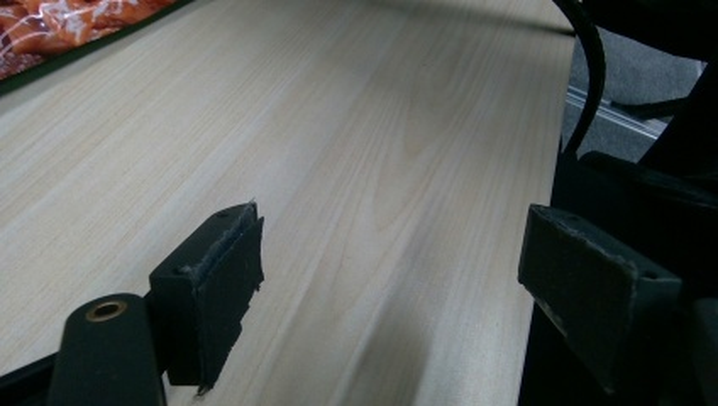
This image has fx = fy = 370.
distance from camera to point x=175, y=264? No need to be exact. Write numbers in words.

seven centimetres

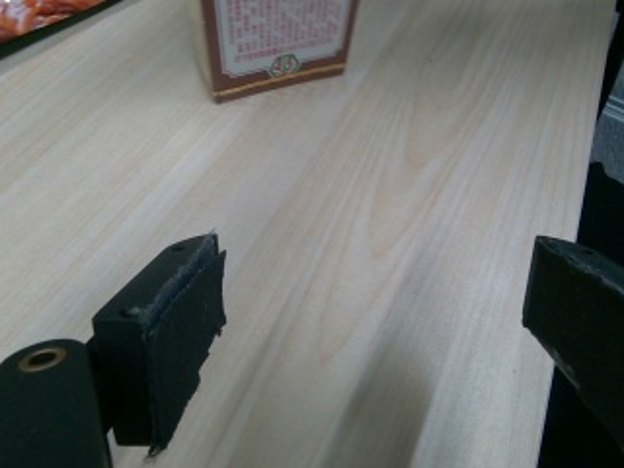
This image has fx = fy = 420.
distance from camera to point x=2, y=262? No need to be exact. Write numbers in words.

thirteen centimetres

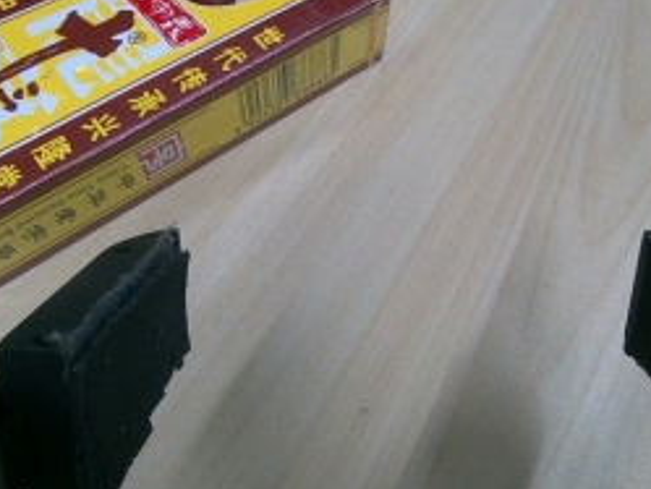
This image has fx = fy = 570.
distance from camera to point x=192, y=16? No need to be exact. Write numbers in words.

fourteen centimetres

